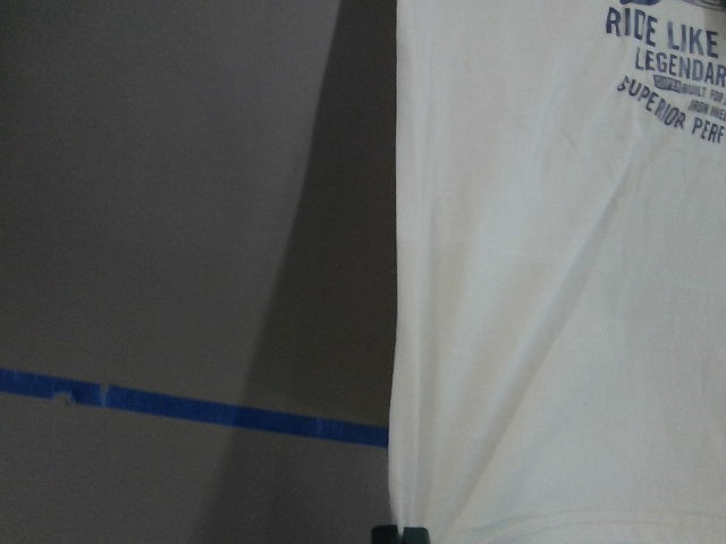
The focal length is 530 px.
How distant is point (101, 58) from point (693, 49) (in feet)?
1.001

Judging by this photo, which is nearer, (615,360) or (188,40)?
(188,40)

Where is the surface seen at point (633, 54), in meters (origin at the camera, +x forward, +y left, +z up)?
(0.278, -0.143, 0.117)

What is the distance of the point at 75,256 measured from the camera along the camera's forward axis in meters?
0.236

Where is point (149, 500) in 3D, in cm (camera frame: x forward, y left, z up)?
(24.4, 9.9, -10.4)

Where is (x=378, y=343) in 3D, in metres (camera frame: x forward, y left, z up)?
(0.266, -0.007, -0.035)

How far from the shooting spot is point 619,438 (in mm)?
267

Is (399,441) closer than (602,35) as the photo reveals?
Yes

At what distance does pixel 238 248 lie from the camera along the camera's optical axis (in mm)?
250

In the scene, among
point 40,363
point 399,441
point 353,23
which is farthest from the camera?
point 353,23

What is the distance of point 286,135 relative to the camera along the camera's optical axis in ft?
0.828

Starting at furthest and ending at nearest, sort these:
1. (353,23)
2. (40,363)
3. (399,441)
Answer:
(353,23) → (40,363) → (399,441)

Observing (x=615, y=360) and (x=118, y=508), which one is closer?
(x=118, y=508)

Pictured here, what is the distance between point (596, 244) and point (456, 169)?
3.41 inches

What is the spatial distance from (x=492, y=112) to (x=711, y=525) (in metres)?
0.248

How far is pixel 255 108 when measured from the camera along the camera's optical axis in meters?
0.249

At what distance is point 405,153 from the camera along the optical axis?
0.221 m

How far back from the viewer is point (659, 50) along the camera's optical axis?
11.14 inches

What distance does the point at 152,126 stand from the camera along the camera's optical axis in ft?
0.787

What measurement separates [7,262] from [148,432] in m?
0.097

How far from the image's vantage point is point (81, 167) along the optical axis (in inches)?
9.24

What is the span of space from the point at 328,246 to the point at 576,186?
126mm

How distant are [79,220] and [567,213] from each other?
22.7 centimetres
